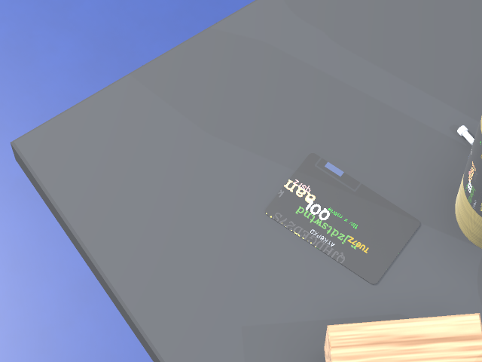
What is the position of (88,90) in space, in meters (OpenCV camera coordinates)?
(-0.183, -0.109, 1.778)

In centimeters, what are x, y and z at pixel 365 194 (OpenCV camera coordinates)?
(8.0, 0.8, 95.2)

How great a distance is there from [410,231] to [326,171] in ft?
0.222

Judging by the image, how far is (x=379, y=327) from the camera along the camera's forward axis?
0.868 m

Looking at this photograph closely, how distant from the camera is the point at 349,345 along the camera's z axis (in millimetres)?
864

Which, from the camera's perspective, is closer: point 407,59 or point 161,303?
point 161,303

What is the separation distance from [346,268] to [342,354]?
83mm

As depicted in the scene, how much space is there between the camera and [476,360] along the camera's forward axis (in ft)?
2.820

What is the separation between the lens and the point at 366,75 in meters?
0.991

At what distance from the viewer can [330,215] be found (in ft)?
3.103

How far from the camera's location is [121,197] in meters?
0.952

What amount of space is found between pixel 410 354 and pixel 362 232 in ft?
0.350

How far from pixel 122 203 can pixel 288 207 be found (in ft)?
0.350

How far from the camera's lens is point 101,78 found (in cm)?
178.4

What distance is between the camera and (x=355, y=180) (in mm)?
956

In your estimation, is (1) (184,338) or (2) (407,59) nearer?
(1) (184,338)

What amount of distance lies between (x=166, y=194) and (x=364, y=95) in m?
0.150

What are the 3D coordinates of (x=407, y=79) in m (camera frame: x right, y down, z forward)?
(0.111, -0.068, 0.989)

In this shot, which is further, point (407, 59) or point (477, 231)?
point (407, 59)

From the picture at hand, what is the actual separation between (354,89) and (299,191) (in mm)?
85

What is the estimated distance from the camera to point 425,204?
37.40 inches
